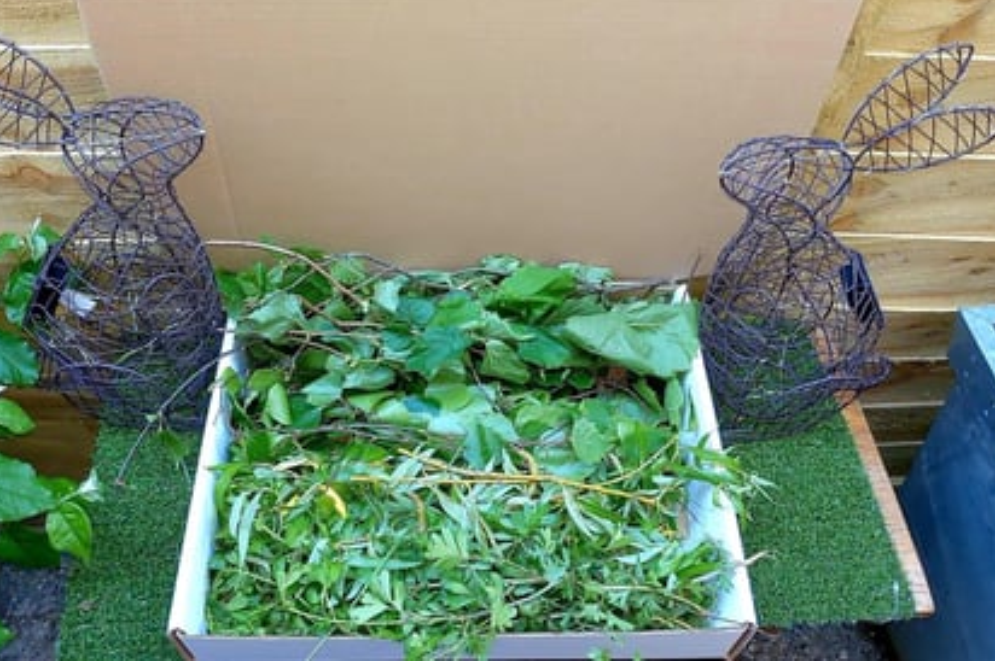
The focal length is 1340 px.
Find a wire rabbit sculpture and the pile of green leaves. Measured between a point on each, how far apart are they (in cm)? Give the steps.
Wire rabbit sculpture: at (114, 249), depth: about 112.3 cm
Pile of green leaves: at (460, 454), depth: about 110.7 cm
Gap across the image: about 33.5 cm
Depth gap = 112.3 - 110.7 = 1.6 cm
Distance = sqrt(gap across the image^2 + depth gap^2) = sqrt(33.5^2 + 1.6^2) = 33.5 cm
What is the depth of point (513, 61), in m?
1.103
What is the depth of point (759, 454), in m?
1.247
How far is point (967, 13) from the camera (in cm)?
113.5
